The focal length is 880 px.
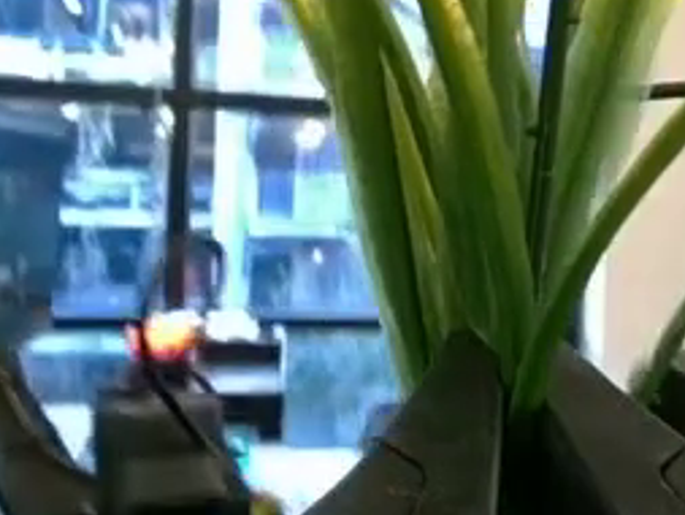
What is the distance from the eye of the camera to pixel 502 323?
3.97 inches

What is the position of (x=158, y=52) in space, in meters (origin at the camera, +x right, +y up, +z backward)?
(-0.654, 0.741, -3.221)

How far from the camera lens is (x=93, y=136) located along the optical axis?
3.18 meters

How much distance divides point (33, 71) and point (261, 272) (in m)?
1.07

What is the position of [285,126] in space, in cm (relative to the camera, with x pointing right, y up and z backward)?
(-20.9, 50.9, -341.1)

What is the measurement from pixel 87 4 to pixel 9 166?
221.5 cm

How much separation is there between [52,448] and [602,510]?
0.56 m

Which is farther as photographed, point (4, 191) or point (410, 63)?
point (4, 191)

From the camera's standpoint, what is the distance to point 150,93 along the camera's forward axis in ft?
10.60

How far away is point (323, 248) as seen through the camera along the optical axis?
3.47m

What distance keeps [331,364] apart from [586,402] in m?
3.41

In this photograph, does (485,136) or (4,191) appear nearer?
(485,136)

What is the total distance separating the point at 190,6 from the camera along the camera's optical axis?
10.661ft

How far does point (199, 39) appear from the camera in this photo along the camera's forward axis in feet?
10.74

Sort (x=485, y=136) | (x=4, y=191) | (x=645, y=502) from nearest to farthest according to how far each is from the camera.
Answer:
1. (x=645, y=502)
2. (x=485, y=136)
3. (x=4, y=191)

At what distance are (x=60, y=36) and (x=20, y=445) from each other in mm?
2837

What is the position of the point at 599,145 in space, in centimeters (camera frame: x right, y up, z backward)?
(3.1, 1.4, -10.3)

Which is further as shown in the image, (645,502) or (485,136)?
(485,136)

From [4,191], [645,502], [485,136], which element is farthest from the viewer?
[4,191]

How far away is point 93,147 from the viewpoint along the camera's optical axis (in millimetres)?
3185

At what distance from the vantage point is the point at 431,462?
70mm

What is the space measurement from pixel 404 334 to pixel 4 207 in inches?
44.02

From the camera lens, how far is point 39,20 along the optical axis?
313.9 cm
